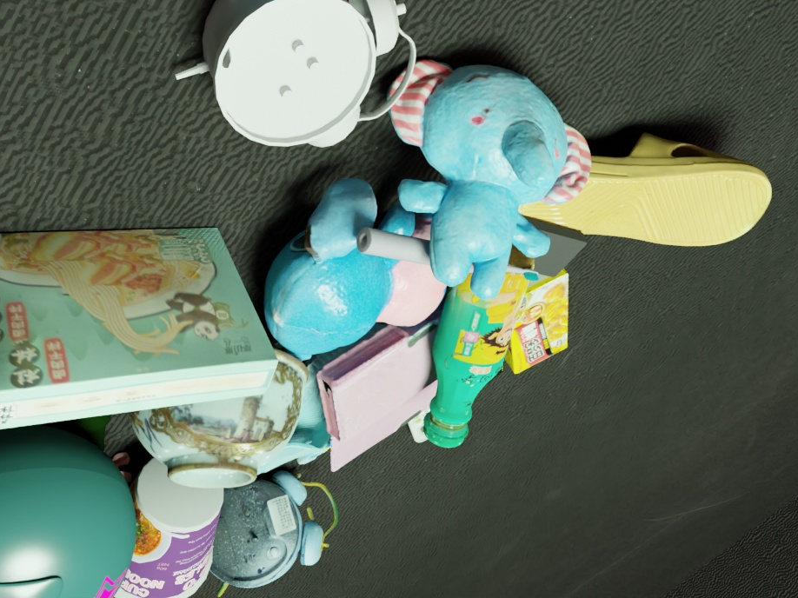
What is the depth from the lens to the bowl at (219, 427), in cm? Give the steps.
Edge pixels: (143, 446), (308, 372)
Real size parallel to the image plane ≈ 15.5 cm
Apparent size = √((308 − 143)² + (446 − 372)²) = 181 px
Focal length ≈ 800 px
Distance = focal length × real size / apparent size = 800 × 15.5 / 181 = 68.5 cm
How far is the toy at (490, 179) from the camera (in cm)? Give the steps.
Edge pixels: (487, 64), (487, 299)
Real size parallel to the image plane ≈ 17.6 cm
Apparent size = 299 − 64 = 235 px
Distance = focal length × real size / apparent size = 800 × 17.6 / 235 = 59.9 cm
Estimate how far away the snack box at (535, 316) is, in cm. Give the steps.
Edge pixels: (562, 271), (537, 364)
Real size parallel to the image plane ≈ 11.1 cm
Apparent size = √((562 − 537)² + (364 − 271)²) = 96 px
Distance = focal length × real size / apparent size = 800 × 11.1 / 96 = 92.5 cm
